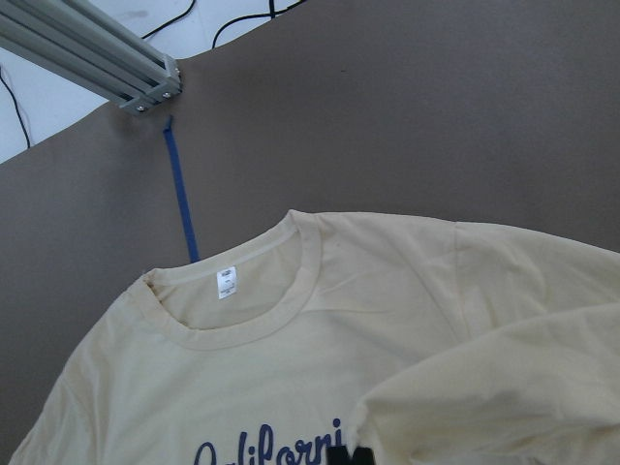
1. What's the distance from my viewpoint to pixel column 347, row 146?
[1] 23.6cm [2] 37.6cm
2
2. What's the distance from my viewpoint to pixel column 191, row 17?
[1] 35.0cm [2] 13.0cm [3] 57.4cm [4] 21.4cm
3
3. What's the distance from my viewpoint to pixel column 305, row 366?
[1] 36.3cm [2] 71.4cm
1
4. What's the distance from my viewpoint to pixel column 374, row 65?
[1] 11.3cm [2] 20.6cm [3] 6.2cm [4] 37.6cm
4
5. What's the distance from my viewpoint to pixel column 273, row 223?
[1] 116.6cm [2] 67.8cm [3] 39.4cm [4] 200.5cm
3
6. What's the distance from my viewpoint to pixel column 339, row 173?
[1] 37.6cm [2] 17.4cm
1
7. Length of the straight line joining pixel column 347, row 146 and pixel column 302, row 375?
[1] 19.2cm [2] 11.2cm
1
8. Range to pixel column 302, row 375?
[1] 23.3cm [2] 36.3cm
2
